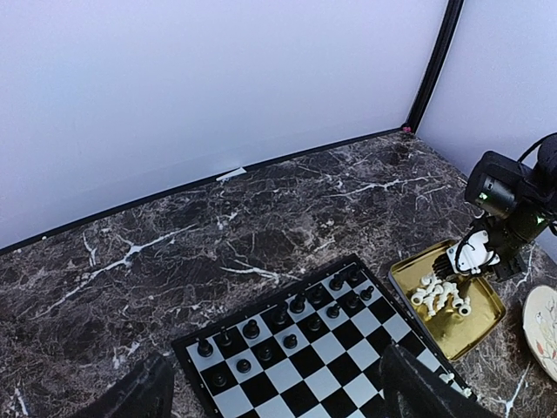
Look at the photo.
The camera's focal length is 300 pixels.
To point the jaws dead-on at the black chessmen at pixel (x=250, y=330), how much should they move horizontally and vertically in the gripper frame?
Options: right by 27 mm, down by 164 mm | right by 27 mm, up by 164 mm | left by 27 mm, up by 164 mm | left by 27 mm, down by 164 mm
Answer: left by 27 mm, down by 164 mm
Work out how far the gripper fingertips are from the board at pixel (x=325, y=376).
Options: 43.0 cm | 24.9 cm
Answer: 24.9 cm
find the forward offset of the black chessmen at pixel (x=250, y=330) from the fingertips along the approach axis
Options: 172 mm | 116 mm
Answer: 172 mm
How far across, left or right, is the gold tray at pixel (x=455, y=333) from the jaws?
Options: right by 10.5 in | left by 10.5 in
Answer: right by 10.5 in
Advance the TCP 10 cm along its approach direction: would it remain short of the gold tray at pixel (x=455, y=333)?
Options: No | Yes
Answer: Yes
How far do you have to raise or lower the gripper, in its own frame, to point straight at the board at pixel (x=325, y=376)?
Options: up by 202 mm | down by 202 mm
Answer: down by 202 mm
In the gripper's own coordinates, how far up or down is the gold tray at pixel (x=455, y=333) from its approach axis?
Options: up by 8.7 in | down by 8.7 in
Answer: down by 8.7 in
